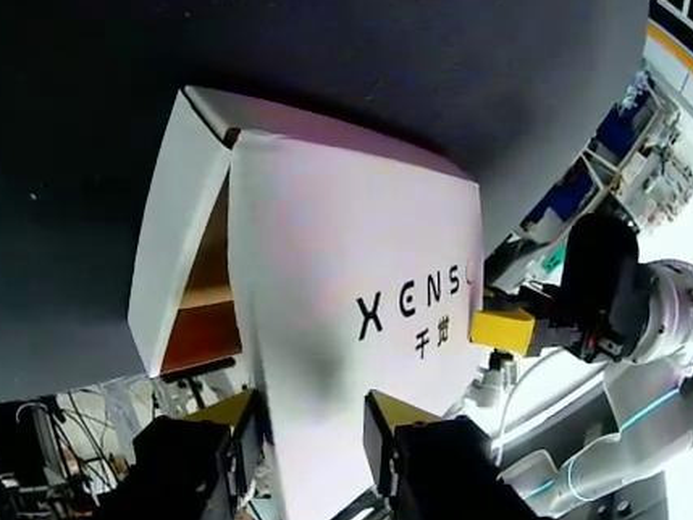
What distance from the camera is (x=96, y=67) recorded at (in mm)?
72

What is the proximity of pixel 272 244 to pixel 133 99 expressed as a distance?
2.83 inches

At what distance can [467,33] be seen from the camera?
153 mm

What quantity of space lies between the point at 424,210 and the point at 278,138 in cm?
8.9

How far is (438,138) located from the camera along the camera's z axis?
221 millimetres

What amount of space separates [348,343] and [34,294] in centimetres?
14.8

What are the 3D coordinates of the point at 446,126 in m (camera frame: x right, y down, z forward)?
(0.070, -0.092, 0.217)

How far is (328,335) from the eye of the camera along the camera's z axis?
0.107 m

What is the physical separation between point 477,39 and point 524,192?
0.387 m

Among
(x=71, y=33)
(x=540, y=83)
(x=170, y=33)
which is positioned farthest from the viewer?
(x=540, y=83)

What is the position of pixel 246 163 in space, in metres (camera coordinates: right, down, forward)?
(-0.026, -0.025, 0.084)

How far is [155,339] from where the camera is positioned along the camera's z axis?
13.9 cm

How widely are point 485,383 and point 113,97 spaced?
1594 millimetres

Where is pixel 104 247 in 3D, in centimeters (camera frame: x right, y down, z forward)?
(-10.8, -0.6, 12.5)

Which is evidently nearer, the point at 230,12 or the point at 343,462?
the point at 230,12

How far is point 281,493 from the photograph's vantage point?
0.094 m

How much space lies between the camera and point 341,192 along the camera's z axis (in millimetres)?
110

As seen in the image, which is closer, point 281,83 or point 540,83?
point 281,83

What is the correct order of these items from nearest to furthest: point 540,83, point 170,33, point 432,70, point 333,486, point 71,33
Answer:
point 71,33, point 170,33, point 333,486, point 432,70, point 540,83

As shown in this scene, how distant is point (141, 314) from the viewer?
147mm

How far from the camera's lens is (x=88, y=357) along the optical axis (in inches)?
6.68

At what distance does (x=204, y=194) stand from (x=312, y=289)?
0.043m
